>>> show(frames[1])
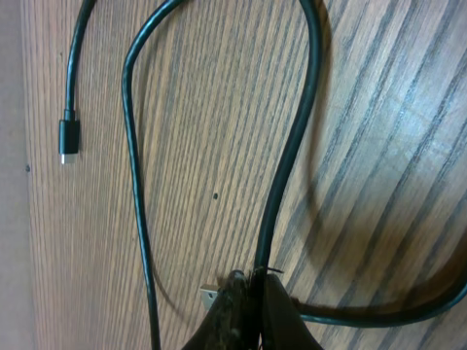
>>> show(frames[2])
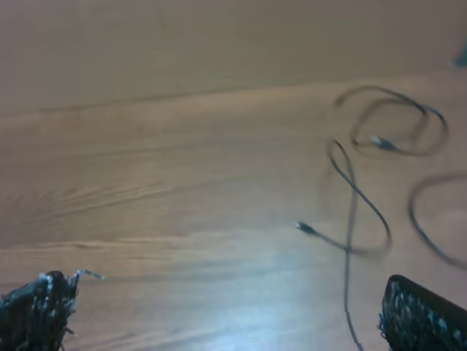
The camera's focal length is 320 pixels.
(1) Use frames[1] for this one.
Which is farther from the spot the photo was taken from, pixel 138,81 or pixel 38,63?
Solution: pixel 38,63
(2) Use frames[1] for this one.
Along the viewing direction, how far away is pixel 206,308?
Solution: 17 centimeters
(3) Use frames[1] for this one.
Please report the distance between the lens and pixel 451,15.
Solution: 8 centimeters
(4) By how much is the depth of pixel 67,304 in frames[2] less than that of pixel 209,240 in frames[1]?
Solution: 7 centimeters
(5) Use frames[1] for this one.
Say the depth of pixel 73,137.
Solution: 23 centimeters
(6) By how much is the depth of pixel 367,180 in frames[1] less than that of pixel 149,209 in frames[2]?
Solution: 52 centimeters
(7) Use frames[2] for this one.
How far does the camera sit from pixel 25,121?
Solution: 81 centimeters
